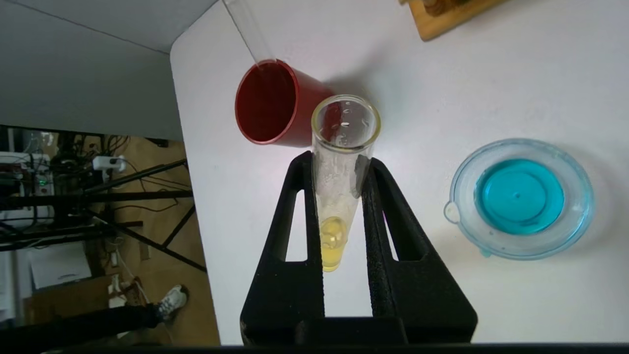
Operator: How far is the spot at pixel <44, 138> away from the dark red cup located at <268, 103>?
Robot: 3.61 metres.
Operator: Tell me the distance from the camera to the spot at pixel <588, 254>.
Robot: 0.24 metres.
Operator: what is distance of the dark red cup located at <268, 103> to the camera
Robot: 0.35 metres.
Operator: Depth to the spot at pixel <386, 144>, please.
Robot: 0.33 metres.
